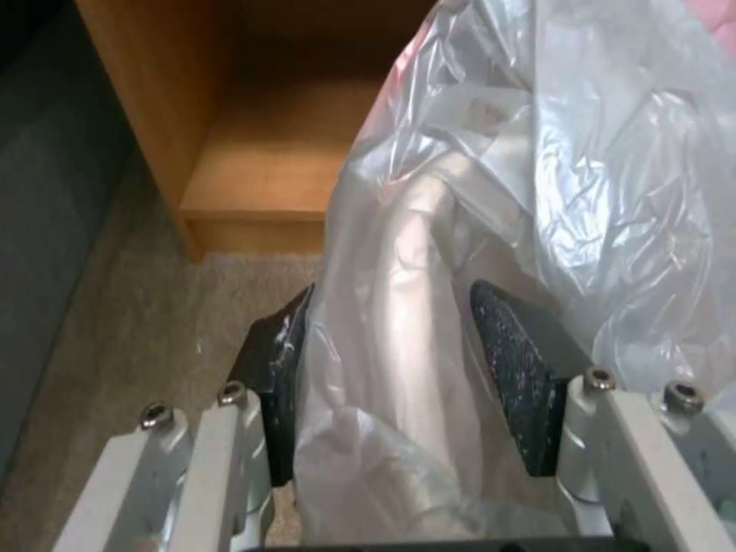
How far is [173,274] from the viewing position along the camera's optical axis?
0.440 m

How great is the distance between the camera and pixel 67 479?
34.2 cm

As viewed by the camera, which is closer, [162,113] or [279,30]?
[162,113]

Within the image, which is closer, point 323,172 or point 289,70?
point 323,172

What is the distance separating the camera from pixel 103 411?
0.370 m

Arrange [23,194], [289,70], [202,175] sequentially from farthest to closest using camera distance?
[289,70]
[202,175]
[23,194]

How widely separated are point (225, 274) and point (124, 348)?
4.69 inches

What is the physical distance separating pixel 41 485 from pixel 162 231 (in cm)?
23.1

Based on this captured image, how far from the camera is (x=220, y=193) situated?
1.388 ft

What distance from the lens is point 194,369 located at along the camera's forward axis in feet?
1.289

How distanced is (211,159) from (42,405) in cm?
25.8

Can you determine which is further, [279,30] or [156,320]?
[279,30]

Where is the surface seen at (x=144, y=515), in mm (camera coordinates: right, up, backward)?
(-42, -33, -70)

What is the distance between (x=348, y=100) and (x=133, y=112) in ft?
0.860

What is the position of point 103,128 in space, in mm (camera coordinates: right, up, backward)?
(-324, 144, -454)

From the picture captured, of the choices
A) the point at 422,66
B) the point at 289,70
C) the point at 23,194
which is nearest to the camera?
the point at 422,66

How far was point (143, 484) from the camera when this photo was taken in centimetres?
7.0

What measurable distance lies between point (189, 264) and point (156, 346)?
0.273 ft

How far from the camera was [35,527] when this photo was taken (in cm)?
32.6

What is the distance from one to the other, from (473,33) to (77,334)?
1.491 feet

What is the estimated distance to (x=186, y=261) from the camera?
1.470 ft

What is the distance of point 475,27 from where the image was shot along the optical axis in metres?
0.141

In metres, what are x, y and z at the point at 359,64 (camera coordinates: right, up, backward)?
(-0.009, 0.238, -0.538)
